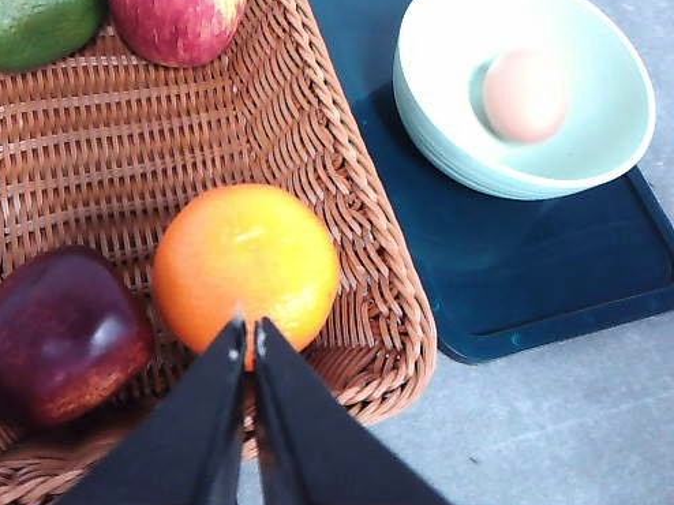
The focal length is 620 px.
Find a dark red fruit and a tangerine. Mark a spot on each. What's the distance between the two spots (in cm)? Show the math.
Dark red fruit: pixel (60, 333), depth ≈ 21.8 cm
Tangerine: pixel (247, 264), depth ≈ 23.8 cm
Difference in the image plane ≈ 6.9 cm
Depth difference = 23.8 - 21.8 = 2.0 cm
Total distance = √(difference in the image plane² + depth difference²) = √(6.9² + 2.0²) = 7.2 cm
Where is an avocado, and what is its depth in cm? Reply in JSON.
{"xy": [26, 2], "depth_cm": 29.0}
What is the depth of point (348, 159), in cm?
27.8
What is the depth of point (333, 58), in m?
0.383
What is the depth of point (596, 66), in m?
0.357
